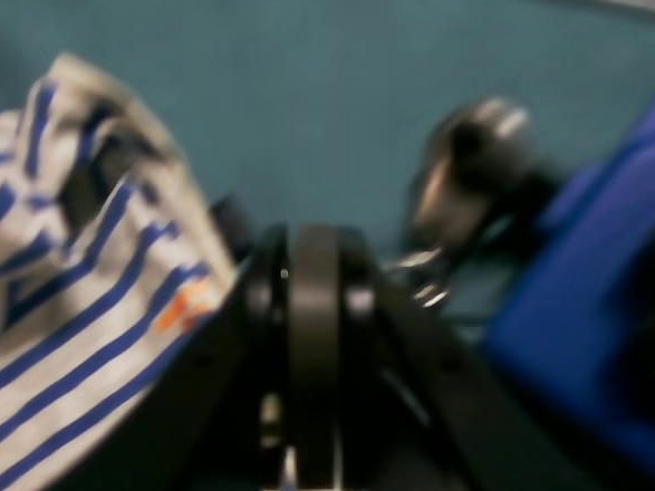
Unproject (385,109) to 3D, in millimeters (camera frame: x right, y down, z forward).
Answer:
(21, -48, 225)

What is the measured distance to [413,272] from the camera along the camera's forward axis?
21.1 cm

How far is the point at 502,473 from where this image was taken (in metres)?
0.06

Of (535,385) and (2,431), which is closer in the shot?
(535,385)

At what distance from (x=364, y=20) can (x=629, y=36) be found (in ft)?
0.30

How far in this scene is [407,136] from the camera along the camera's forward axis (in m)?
0.22

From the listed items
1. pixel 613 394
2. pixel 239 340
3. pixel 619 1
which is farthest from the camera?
pixel 619 1

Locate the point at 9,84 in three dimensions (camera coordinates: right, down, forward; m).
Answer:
(-0.129, -0.065, 0.254)

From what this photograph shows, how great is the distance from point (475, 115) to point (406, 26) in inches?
2.10

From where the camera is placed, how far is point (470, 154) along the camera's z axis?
0.634 feet

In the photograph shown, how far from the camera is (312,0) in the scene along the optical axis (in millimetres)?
235

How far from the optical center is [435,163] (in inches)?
8.02

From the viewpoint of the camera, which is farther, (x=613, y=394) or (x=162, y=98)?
(x=162, y=98)

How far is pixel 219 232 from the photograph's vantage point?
0.727 feet

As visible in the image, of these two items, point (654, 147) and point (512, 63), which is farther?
point (512, 63)

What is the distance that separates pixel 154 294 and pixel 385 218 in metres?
0.08

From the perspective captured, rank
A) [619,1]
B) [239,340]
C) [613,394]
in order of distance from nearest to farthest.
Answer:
1. [239,340]
2. [613,394]
3. [619,1]

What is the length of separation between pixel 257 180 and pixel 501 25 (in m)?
0.10

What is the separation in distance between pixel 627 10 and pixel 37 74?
0.726 feet

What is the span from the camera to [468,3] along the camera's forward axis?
0.736 feet

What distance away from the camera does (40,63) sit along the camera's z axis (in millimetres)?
253

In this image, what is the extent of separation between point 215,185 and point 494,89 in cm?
10.6

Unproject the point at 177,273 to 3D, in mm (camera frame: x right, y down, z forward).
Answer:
(-50, 10, 205)
